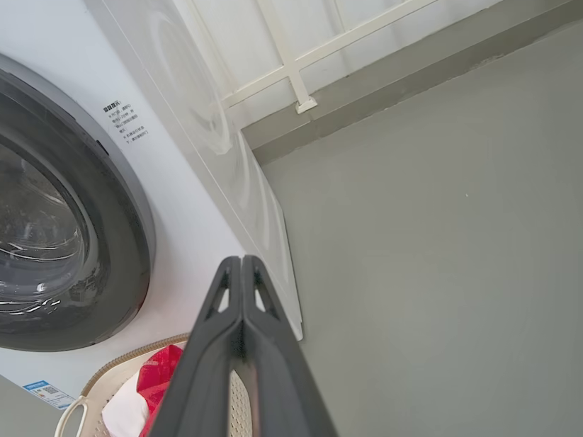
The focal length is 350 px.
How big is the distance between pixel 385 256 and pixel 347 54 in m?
0.926

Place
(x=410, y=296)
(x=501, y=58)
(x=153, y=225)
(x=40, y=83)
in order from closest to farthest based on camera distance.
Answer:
(x=40, y=83) < (x=153, y=225) < (x=410, y=296) < (x=501, y=58)

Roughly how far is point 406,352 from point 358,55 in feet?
3.753

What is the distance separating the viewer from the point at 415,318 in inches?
23.29

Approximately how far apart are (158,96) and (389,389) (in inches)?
19.80

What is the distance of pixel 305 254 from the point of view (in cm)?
81.9

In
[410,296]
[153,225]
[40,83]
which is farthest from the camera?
[410,296]

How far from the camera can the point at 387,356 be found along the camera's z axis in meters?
0.554

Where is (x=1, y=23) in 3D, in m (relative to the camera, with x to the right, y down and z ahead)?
(-0.275, -0.190, 0.293)

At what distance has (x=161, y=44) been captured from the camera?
0.457m

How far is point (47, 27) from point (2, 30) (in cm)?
4.6

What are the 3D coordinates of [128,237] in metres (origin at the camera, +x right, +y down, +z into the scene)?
(-0.208, 0.024, 0.417)

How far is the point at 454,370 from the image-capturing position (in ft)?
1.652

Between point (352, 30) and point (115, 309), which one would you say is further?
point (352, 30)

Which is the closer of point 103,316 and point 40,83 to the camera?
point 40,83

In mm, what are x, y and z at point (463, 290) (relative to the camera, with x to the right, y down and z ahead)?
(271, 117, 598)

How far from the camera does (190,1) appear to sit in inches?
44.01

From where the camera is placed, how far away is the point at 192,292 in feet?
1.681

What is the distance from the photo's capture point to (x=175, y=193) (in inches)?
16.37

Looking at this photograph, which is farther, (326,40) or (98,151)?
(326,40)

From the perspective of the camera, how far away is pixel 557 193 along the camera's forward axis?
0.682 meters

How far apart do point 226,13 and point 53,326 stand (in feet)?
3.756

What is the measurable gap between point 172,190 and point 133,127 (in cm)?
8.5
